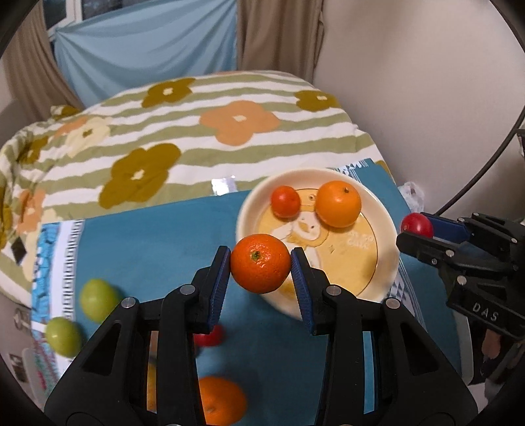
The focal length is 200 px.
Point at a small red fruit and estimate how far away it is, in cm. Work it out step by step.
Position in the image: (285, 197)
Endpoints: (285, 185), (285, 218)
Size in pixels = 218 - 185 = 33 px
Physical size ≈ 3.9 cm
Depth = focal length × physical size / size in pixels = 200 × 3.9 / 33 = 23.6 cm
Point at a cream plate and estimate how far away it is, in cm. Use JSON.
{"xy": [358, 256], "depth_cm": 22.6}
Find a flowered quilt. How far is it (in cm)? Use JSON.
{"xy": [154, 144], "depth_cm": 59.3}
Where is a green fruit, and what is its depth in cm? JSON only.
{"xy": [102, 306], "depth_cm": 13.6}
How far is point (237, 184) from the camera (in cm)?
53.3
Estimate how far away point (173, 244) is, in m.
0.229
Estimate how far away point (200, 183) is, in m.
0.517
